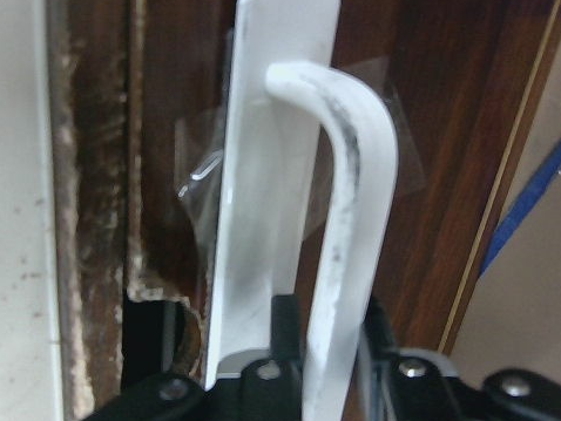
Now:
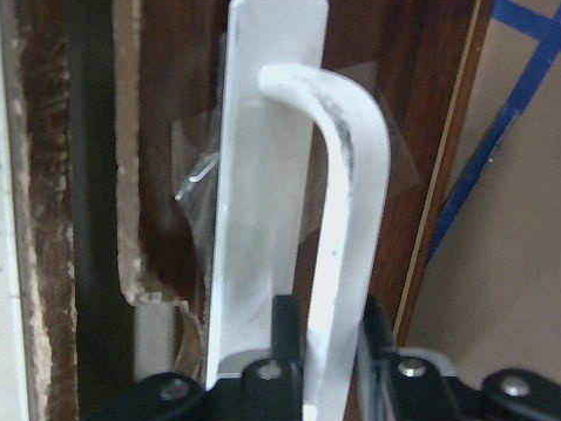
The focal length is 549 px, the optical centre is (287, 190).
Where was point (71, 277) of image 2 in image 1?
[117, 321]
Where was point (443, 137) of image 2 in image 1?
[508, 146]
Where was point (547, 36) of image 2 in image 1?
out of view
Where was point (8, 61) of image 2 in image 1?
[56, 81]
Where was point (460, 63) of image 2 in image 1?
[533, 66]
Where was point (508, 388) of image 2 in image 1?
on the gripper
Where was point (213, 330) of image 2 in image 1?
moved
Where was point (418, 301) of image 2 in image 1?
[466, 317]
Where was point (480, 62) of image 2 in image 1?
[554, 65]
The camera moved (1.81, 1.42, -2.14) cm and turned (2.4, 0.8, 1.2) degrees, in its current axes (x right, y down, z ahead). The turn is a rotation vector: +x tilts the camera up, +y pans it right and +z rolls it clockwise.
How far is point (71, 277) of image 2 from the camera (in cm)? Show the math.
In image 1: (117, 321)
Lens distortion: small
Corrected for the turn = (117, 321) rotated by (-2.4, -0.8, -1.2) degrees = (110, 350)
Parallax in y = 350 - 277 = 73 px
Pixels from centre = 350 - 190 = 160 px
Depth = (focal length × move down - pixels from centre × move ahead) / parallax = (549 × 1.42 - 160 × (-2.14)) / 73 = (779.58 - (-342.4)) / 73 = 1121.98 / 73 = 15.4 cm
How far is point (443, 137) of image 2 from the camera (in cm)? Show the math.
In image 1: (508, 146)
Lens distortion: small
Corrected for the turn = (508, 146) rotated by (-2.4, -0.8, -1.2) degrees = (498, 165)
Parallax in x = 498 - 443 = 55 px
Pixels from centre = 498 - 287 = 211 px
Depth = (focal length × move right - pixels from centre × move ahead) / parallax = (549 × 1.81 - 211 × (-2.14)) / 55 = (993.69 - (-451.54)) / 55 = 1445.23 / 55 = 26.3 cm
